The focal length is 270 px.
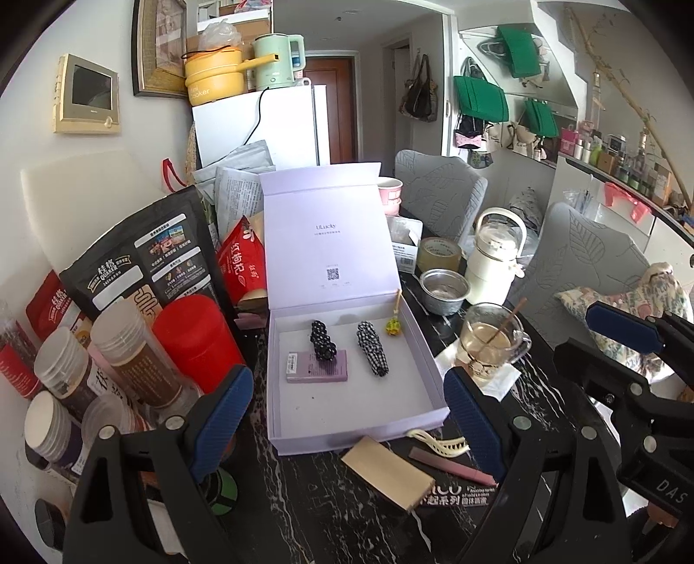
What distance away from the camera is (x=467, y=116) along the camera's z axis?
1.499m

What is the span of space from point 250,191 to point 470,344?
498 millimetres

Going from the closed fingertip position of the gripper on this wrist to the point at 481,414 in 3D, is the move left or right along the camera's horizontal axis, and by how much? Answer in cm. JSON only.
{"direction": "right", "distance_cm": 4.6}

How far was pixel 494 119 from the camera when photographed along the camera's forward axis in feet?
4.626

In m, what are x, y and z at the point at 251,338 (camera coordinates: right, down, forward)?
(-0.170, 0.081, 0.456)

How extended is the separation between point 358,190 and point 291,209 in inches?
5.31

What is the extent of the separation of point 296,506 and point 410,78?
2.944m

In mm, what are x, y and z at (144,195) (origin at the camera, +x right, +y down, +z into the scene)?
(-472, -229, 460)

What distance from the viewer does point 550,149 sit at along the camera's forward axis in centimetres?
170.4

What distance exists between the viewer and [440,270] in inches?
19.78

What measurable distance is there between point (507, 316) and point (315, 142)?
93.5 centimetres

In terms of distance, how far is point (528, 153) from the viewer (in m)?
1.782

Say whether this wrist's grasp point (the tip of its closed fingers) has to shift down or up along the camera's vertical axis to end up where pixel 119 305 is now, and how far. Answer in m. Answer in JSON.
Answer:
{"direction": "up", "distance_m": 0.024}

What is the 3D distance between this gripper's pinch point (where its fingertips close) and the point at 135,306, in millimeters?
196

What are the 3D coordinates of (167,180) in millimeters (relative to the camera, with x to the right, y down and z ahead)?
(-551, -349, 632)

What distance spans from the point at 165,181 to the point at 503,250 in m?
0.890

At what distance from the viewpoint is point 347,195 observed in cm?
48.4

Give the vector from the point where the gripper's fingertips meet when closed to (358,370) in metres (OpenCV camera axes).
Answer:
(0.019, 0.083, 0.264)

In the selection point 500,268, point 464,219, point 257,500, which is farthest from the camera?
point 464,219

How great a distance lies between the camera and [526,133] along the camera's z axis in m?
1.647

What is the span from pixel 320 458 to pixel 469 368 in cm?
23.3

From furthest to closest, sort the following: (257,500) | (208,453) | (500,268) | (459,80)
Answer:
(459,80), (500,268), (257,500), (208,453)

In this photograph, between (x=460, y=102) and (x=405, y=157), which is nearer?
(x=405, y=157)

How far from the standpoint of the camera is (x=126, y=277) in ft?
0.877

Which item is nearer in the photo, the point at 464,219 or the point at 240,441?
the point at 240,441

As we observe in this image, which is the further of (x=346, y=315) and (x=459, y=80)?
(x=459, y=80)

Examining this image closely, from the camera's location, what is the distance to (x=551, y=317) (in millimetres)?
516
